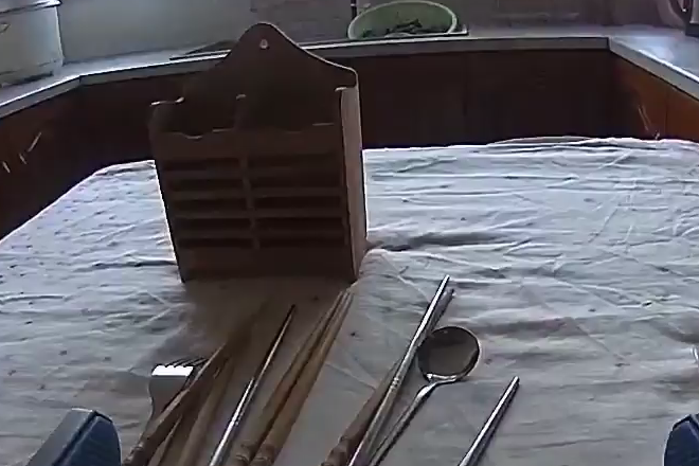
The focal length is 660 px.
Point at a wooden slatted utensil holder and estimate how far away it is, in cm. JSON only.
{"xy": [261, 142], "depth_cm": 44.7}
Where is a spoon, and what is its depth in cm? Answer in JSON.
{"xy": [449, 352], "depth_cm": 36.5}
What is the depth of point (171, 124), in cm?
47.5
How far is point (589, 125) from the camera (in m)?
1.55
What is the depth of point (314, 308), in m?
0.44
